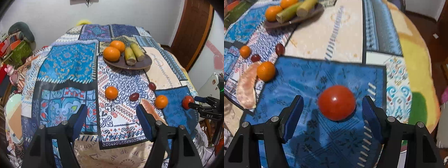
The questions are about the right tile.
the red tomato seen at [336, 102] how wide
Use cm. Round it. 5 cm.
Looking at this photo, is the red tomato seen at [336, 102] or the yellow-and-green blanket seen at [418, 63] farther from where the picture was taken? The yellow-and-green blanket.
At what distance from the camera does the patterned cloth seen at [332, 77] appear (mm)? 180 mm.
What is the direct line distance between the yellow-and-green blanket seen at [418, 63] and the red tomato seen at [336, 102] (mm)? 202 mm.
